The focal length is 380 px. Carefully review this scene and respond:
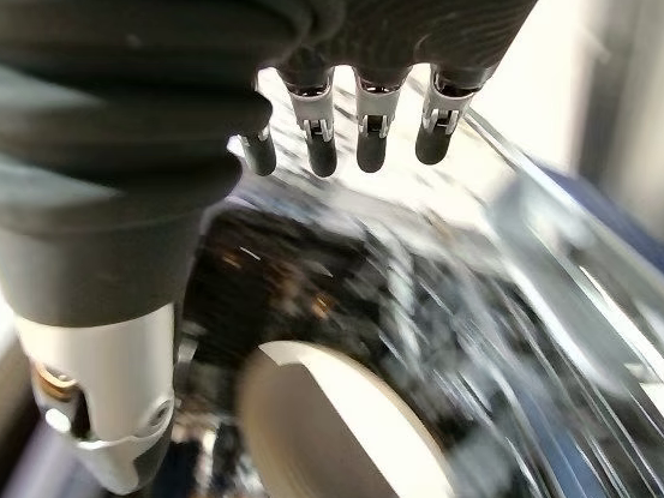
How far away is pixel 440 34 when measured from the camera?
0.078 metres

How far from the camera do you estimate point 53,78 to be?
4.3cm

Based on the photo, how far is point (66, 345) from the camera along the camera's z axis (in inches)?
2.49

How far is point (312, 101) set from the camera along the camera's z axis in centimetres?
14.6

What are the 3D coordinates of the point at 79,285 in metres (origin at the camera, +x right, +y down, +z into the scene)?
(-0.038, 0.005, 0.055)

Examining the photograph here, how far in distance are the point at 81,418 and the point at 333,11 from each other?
92 millimetres

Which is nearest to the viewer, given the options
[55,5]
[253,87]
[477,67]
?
[55,5]

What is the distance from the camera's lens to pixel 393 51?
0.268 ft

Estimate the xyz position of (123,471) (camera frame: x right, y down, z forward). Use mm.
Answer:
(-52, 55, 90)

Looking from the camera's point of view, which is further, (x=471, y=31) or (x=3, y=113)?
(x=471, y=31)

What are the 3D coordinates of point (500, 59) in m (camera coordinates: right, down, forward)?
(0.040, -0.045, 0.095)

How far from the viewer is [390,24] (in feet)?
0.242

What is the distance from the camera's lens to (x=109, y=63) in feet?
0.146

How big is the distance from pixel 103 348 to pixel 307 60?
72mm

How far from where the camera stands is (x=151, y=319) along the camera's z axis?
68 millimetres

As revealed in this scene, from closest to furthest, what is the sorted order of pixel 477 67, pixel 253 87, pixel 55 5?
pixel 55 5
pixel 253 87
pixel 477 67

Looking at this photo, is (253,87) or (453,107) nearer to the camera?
(253,87)

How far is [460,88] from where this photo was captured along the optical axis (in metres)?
0.115

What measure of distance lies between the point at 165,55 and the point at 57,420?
3.20 inches

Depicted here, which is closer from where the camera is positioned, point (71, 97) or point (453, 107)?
point (71, 97)

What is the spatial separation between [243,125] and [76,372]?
0.054 meters
